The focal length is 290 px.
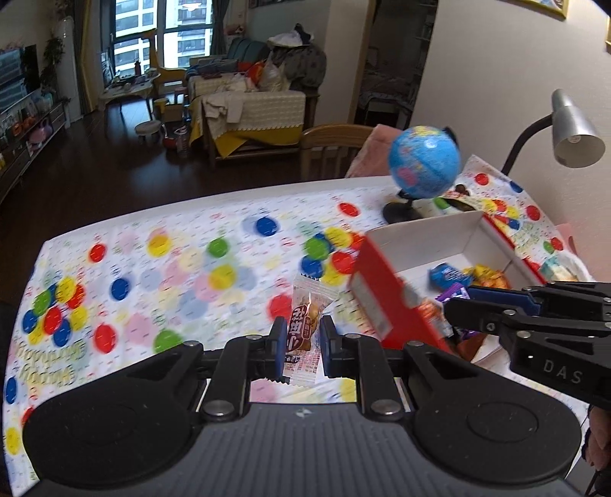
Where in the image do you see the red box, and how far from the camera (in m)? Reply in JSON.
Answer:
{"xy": [386, 301], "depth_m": 0.343}

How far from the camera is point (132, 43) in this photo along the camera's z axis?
2917mm

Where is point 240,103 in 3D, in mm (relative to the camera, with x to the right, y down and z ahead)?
(-409, -990, 1658)

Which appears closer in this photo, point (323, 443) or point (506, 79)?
point (323, 443)

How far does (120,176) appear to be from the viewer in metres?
1.917

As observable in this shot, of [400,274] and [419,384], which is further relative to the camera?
[400,274]

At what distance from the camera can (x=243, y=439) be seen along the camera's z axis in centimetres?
5.0

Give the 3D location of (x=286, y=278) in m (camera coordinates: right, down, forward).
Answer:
(-0.025, 0.036, 0.438)

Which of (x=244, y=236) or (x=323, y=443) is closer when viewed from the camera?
(x=323, y=443)

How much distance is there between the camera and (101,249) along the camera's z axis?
17.01 inches

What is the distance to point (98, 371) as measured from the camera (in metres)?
0.284

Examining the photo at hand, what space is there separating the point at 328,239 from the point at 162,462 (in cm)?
48.1

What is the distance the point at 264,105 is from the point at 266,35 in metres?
1.771

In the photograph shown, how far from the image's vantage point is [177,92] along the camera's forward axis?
3334 mm

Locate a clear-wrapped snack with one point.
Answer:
[304, 328]

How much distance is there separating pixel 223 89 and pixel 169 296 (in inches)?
80.34

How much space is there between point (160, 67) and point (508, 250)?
4623mm

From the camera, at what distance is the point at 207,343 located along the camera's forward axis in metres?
0.347

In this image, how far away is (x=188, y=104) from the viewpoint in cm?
240.6
